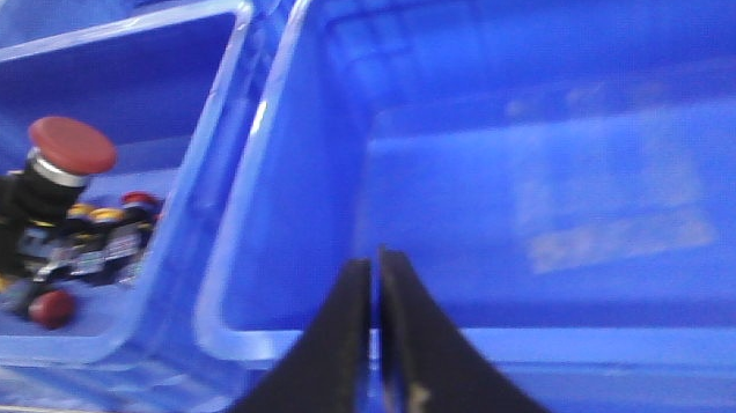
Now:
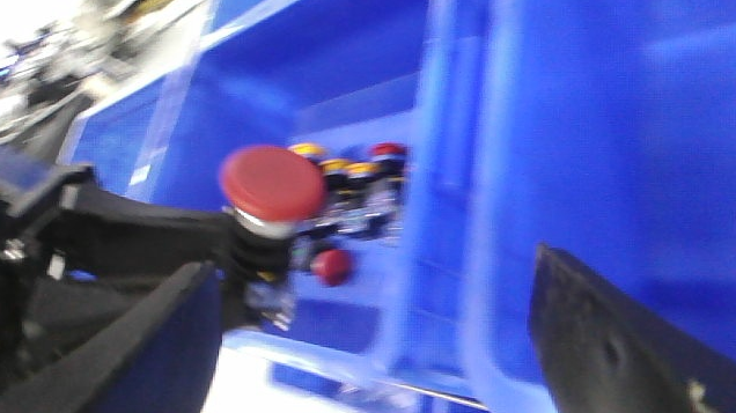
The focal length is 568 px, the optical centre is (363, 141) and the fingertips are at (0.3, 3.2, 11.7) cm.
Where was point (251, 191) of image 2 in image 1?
[54, 140]
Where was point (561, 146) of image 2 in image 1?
[297, 187]
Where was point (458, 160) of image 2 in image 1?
[215, 189]
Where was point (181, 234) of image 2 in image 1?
out of view
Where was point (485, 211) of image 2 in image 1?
[233, 216]
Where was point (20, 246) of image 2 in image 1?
out of view
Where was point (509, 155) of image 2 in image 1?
[259, 181]
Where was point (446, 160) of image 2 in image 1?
[205, 188]
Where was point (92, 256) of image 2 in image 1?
out of view
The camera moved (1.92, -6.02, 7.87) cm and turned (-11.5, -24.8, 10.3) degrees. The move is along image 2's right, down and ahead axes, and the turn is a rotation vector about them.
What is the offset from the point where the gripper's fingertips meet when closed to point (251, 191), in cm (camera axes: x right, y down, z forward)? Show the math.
In image 1: (54, 140)
Lens distortion: small
Without the rotation = (54, 140) rotated by (11.5, 24.8, -10.3) degrees = (318, 59)
Shift in y = 59 - 191 = -132 px
Pixels from centre = 59 - 141 = -82 px
Depth = (focal length × move down - pixels from centre × move ahead) / shift = (568 × (-6.02) - (-82) × 7.87) / (-132) = (-3419.36 - (-645.34)) / (-132) = -2774.02 / (-132) = 21.0 cm
Right of the camera = (x - centre x) × depth / focal length = (251 - 363) × 21.0 / 568 = -4.1 cm
Down from the camera = (y - centre y) × depth / focal length = (191 - 141) × 21.0 / 568 = 1.8 cm
From the fingertips = (right, down, depth) - fingertips = (-4.1, 1.8, 21.0) - (0.3, 3.2, 11.7) = (-4.4, -1.4, 9.3) cm
If I closed now, would that point be between the fingertips? no
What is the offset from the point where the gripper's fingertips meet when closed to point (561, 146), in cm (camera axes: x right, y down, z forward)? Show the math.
In image 1: (297, 187)
Lens distortion: small
Without the rotation = (297, 187) rotated by (11.5, 24.8, -10.3) degrees = (548, 59)
Shift in y = 59 - 146 = -87 px
Pixels from centre = 59 - 141 = -82 px
Depth = (focal length × move down - pixels from centre × move ahead) / shift = (568 × (-6.02) - (-82) × 7.87) / (-87) = (-3419.36 - (-645.34)) / (-87) = -2774.02 / (-87) = 31.9 cm
Right of the camera = (x - centre x) × depth / focal length = (561 - 363) × 31.9 / 568 = 11.1 cm
Down from the camera = (y - centre y) × depth / focal length = (146 - 141) × 31.9 / 568 = 0.3 cm
From the fingertips = (right, down, depth) - fingertips = (11.1, 0.3, 31.9) - (0.3, 3.2, 11.7) = (10.8, -2.9, 20.2) cm
If I closed now, would that point be between the fingertips? no
